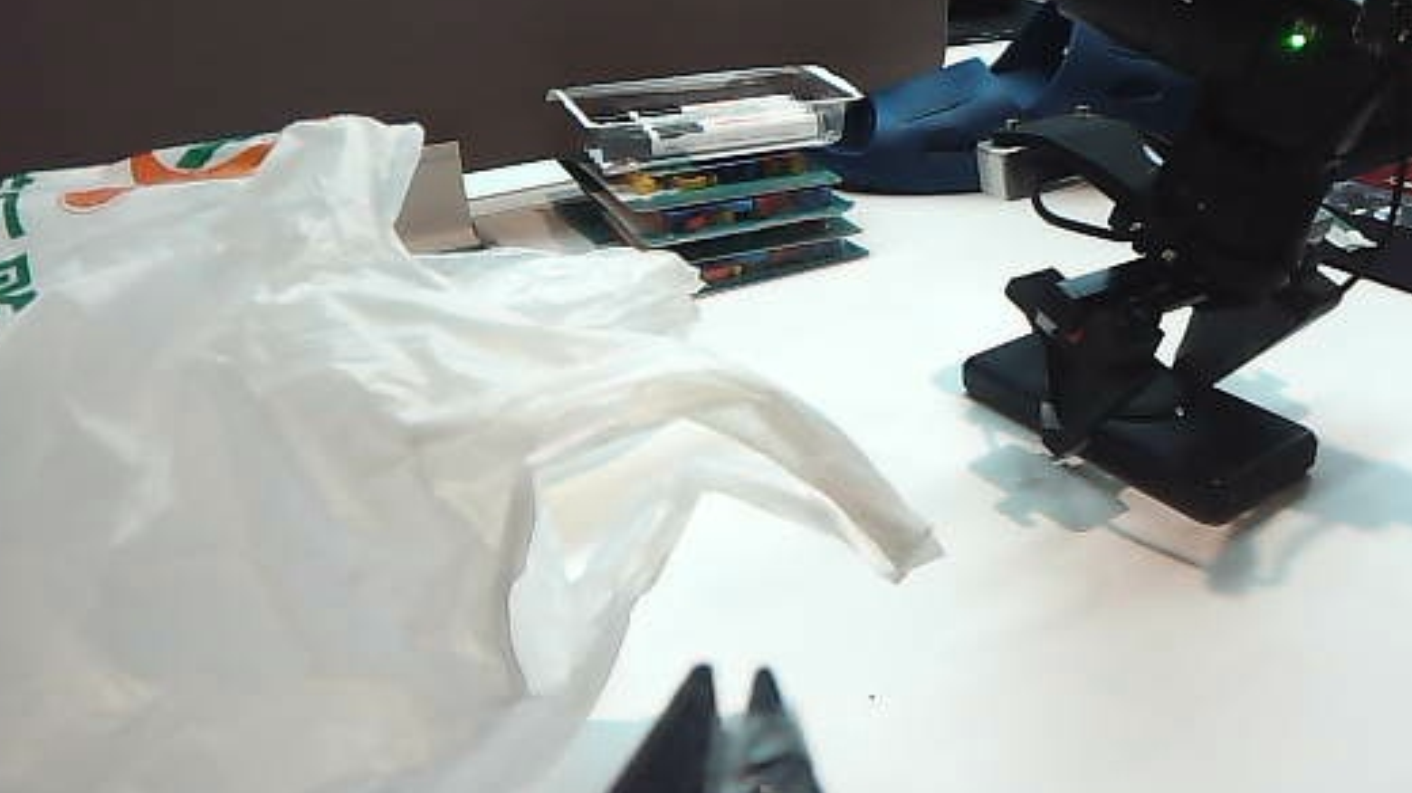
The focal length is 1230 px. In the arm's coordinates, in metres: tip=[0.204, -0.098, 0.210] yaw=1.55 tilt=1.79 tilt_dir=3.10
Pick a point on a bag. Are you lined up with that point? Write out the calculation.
Bag: at (297, 468)
Going straight down, the gripper lands: below the picture
Gap right in the picture ≈ -0.106 m
Gap up in the picture ≈ 0.146 m
Picture right, in the arm's axes = (cos(yaw), sin(yaw)) = (cos(1.55), sin(1.55)) = (0.021, 1.000)
Picture up, in the arm's axes = (-sin(yaw), cos(yaw)) = (-1.000, 0.021)
Move = gap right × picture right + gap up × picture up = -0.106 × (0.021, 1.000) + 0.146 × (-1.000, 0.021) = (-0.148, -0.103) m
New position = tip + move = (0.204, -0.098) + (-0.148, -0.103) = (0.056, -0.201) m
Distance to move = √((-0.148)² + (-0.103)²) = 0.180 m
Lined up (within 0.02 m)? 0.180 ≥ 0.02, so no
